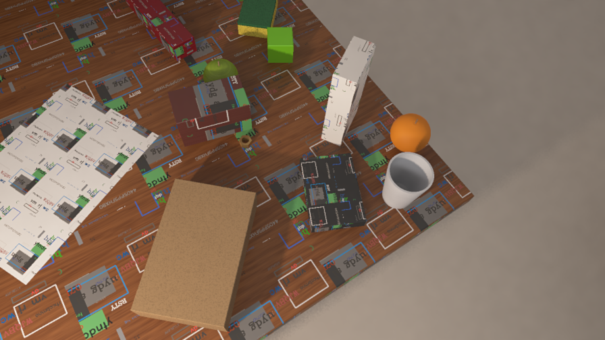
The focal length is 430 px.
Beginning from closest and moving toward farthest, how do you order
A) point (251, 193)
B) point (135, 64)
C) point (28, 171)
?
point (251, 193), point (28, 171), point (135, 64)

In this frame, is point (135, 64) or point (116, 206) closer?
point (116, 206)

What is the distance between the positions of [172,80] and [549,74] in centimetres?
152.8

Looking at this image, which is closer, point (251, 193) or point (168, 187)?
point (251, 193)

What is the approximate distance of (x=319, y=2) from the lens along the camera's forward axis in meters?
1.810

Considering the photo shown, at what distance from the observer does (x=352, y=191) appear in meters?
0.692

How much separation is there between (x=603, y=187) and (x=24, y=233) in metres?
1.670

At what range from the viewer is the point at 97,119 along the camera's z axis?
0.751 meters

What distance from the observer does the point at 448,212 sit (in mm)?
710

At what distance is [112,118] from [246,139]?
239 millimetres

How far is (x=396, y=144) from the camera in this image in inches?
28.78

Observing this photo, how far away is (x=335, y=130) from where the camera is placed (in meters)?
0.719

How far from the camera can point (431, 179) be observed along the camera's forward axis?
64.1 cm

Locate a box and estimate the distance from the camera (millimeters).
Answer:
(197, 256), 602 millimeters

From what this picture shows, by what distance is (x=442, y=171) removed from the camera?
743mm

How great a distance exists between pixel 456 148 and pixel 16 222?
1.310m

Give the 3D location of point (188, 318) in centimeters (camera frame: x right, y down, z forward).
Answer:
(-14.9, 19.5, 56.4)

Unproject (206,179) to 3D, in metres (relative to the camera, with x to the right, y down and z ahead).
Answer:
(-0.158, 0.015, 0.711)
